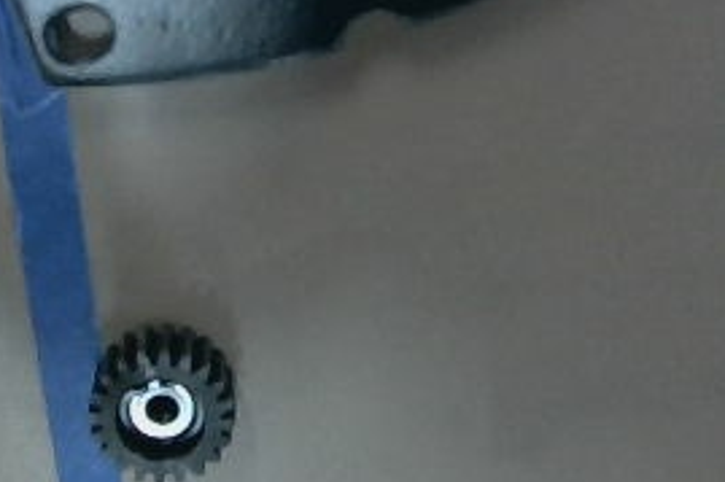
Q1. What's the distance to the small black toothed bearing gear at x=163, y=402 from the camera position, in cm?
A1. 18.7cm

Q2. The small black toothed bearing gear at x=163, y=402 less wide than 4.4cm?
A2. yes

